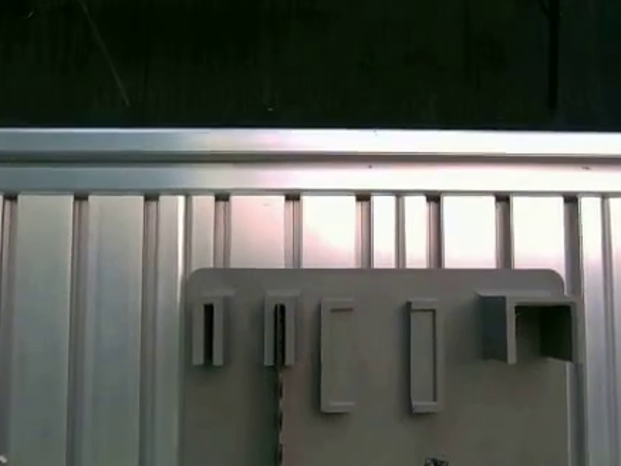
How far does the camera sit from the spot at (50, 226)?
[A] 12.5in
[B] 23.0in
A
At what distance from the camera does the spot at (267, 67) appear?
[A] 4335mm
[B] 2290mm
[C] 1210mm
C
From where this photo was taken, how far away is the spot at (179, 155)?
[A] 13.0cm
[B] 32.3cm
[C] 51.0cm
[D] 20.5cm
B
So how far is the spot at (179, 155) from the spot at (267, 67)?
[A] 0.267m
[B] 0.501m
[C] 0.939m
C
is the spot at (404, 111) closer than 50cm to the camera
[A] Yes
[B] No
B
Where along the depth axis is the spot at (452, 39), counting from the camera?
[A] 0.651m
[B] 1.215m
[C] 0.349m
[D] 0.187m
B
